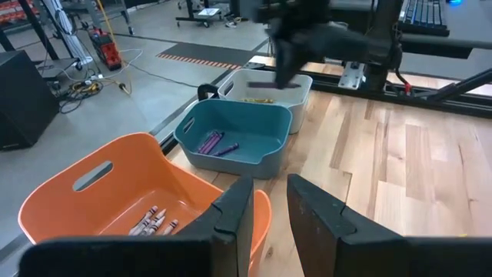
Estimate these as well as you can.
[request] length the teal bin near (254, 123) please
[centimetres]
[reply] 21.7 centimetres
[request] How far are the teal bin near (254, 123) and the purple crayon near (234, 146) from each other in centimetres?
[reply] 6.4 centimetres
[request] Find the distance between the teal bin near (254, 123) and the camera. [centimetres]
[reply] 53.1 centimetres
